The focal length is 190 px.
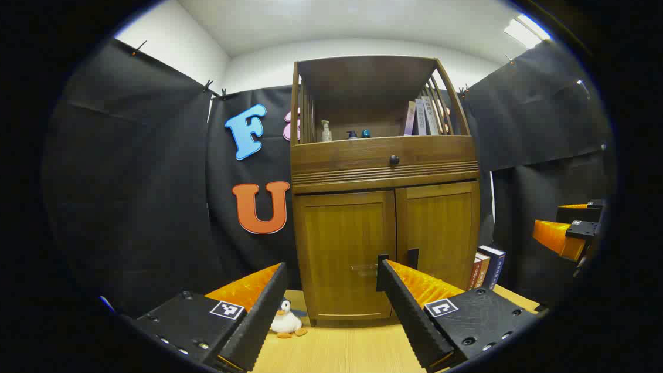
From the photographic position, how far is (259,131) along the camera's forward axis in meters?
0.893

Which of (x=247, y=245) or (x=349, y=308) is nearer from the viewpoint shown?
(x=349, y=308)

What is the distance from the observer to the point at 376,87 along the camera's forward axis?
0.676 meters

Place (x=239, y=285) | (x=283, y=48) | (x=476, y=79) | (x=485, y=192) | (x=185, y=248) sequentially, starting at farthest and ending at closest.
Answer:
1. (x=283, y=48)
2. (x=476, y=79)
3. (x=485, y=192)
4. (x=185, y=248)
5. (x=239, y=285)

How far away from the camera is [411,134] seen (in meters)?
0.639

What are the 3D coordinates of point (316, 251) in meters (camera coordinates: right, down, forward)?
(-0.039, 0.196, 0.467)

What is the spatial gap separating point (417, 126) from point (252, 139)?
2.578 feet

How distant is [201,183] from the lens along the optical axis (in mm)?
769

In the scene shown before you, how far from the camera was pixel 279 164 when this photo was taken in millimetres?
886

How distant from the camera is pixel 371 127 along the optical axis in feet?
2.844

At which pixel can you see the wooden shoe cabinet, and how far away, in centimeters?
[386,168], 45.0 centimeters

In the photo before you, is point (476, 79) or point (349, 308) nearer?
point (349, 308)

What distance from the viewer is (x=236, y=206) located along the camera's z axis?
2.793ft

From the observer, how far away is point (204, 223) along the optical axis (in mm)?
749

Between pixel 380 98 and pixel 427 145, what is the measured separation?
1.501 feet

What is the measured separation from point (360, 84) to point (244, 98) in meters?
0.695

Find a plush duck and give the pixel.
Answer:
(286, 321)

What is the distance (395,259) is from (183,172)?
930 millimetres

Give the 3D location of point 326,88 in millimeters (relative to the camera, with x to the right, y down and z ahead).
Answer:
(-25, -472, 695)
